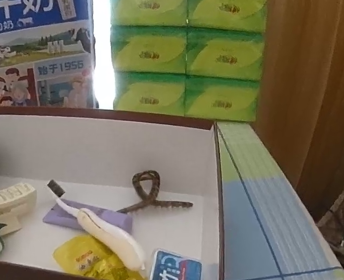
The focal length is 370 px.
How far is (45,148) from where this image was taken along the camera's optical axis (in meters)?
0.461

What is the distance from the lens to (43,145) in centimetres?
45.9

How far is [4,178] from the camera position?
1.591 feet

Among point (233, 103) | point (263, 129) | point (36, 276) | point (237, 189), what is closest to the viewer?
point (36, 276)

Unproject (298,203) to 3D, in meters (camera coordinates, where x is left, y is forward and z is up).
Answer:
(-0.180, 0.497, -0.080)

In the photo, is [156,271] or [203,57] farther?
[203,57]

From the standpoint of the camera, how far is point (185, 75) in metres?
0.626

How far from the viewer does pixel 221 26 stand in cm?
58.6

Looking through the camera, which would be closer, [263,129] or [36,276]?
[36,276]

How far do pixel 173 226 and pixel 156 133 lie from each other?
0.112 meters

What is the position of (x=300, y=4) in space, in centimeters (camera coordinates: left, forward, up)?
(-27.2, 70.4, 28.6)

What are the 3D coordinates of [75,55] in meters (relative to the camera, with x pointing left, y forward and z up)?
(0.149, 0.574, 0.139)

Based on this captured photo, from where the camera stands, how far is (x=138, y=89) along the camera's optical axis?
63.7cm

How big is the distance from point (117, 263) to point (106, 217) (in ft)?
0.203

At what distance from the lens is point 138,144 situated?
450 mm

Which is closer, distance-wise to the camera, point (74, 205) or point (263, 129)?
point (74, 205)

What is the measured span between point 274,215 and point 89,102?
35.4 centimetres

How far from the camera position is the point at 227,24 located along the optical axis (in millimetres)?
583

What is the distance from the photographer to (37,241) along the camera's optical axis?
39.4cm

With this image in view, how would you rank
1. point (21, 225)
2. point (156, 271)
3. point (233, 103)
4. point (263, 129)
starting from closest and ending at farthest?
point (156, 271) → point (21, 225) → point (233, 103) → point (263, 129)

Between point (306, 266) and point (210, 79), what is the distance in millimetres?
345

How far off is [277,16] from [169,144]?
430 millimetres

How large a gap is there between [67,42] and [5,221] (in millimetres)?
300
